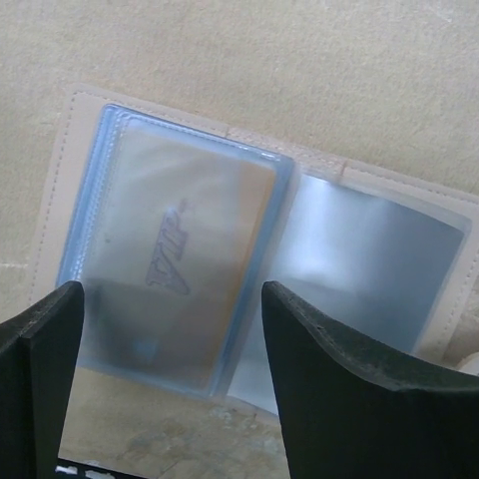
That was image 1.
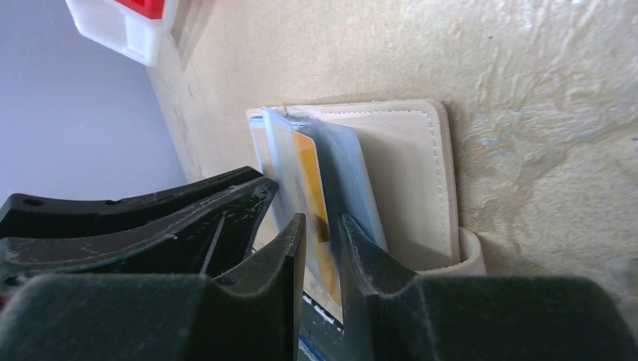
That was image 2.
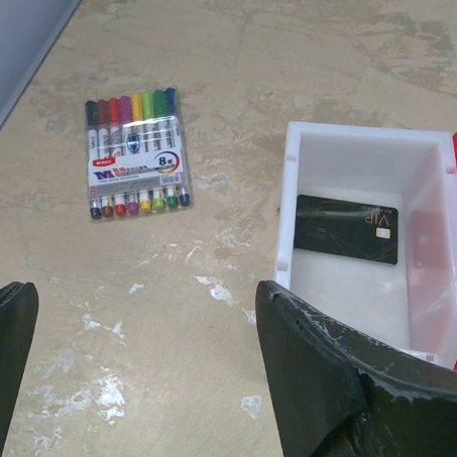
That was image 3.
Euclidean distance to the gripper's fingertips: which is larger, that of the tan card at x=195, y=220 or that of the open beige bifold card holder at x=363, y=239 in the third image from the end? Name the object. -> the open beige bifold card holder
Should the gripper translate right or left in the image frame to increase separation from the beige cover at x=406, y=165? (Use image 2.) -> left
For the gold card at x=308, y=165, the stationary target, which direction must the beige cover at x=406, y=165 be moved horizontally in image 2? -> left
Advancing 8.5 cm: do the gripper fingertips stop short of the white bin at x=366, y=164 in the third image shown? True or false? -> true
